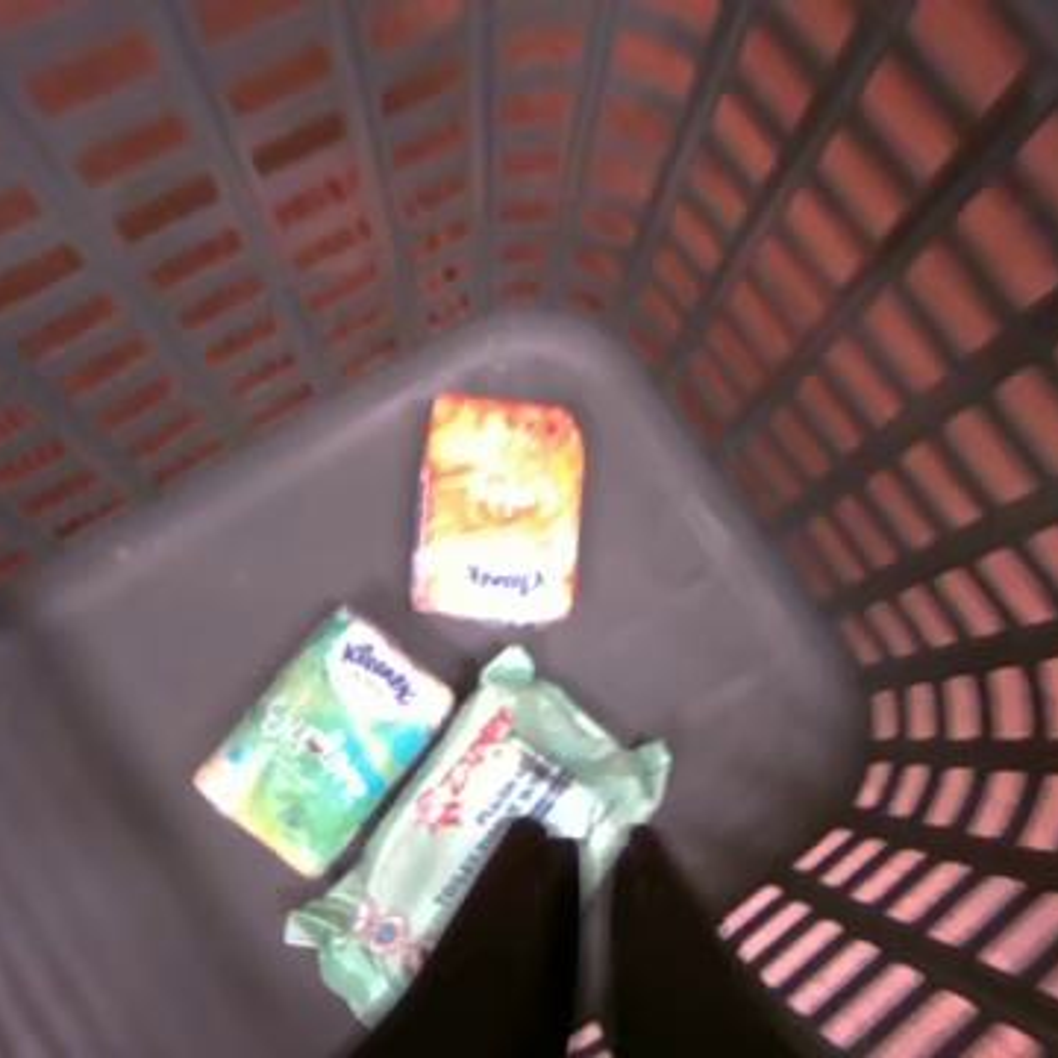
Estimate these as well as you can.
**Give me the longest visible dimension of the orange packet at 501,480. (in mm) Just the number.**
83

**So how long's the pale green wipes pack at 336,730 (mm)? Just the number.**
73

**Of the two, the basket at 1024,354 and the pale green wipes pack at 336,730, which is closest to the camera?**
basket

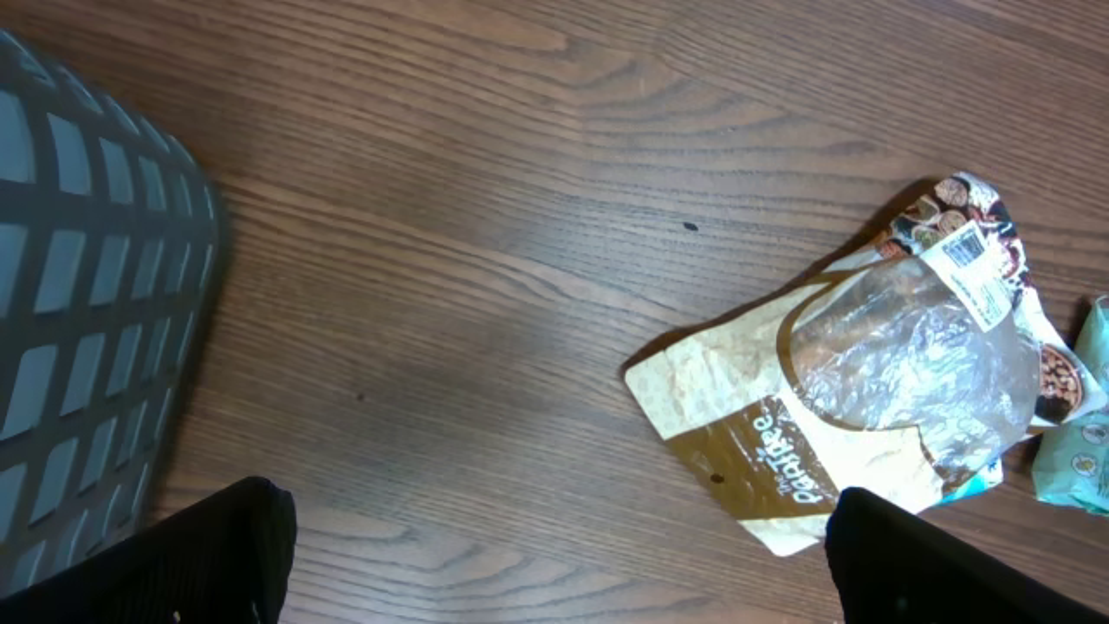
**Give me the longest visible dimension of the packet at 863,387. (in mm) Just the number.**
203

